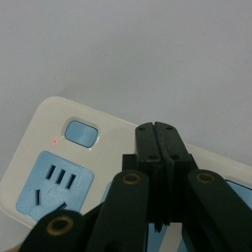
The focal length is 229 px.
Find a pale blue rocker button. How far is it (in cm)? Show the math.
Location: (81, 134)
Opposite edges: (77, 143), (86, 123)
Size in the image = √((86 - 77)² + (143 - 123)²) = 22 px
Physical size ≈ 1.1 cm
Depth = focal length × physical size / size in the image = 229 × 1.1 / 22 = 11.5 cm
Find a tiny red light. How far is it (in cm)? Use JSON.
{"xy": [55, 141], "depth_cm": 12.6}
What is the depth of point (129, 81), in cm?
16.1
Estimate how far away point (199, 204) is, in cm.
6.3
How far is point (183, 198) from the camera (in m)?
0.078
